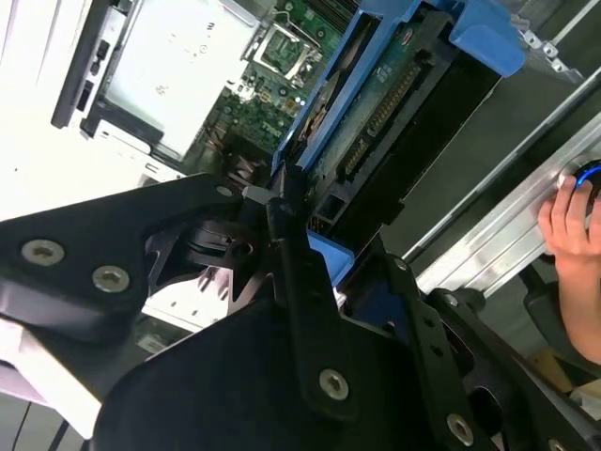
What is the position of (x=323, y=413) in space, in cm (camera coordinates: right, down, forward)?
(0.4, 3.0, 5.9)

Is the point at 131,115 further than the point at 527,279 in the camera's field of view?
No

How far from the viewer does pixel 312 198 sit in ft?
0.42

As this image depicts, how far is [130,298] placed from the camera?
6.6 centimetres

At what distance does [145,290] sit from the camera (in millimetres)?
69

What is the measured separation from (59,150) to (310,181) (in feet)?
1.59

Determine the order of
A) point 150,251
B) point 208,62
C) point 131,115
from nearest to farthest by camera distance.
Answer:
point 150,251 < point 208,62 < point 131,115

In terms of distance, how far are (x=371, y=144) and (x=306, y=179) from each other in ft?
0.12

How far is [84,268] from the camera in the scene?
2.63 inches

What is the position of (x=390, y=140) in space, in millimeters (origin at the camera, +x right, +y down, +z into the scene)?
(27, -25, 112)

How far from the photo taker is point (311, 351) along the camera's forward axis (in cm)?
6.8

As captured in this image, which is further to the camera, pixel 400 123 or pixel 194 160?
pixel 194 160

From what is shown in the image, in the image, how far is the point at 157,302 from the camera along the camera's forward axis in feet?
2.11

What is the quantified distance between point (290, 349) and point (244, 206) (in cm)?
5.5

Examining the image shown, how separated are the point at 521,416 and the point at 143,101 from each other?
0.31 metres

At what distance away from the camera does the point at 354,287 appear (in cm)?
12.8

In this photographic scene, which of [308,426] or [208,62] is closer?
[308,426]

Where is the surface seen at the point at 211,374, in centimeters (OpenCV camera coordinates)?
(-1.5, 2.6, 6.4)

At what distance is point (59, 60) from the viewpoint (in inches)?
16.94

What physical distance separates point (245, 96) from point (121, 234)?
0.39 meters

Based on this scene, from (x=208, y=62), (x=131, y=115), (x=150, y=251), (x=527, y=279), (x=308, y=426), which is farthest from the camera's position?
(x=527, y=279)

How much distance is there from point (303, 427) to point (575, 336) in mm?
843

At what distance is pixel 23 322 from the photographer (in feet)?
0.21
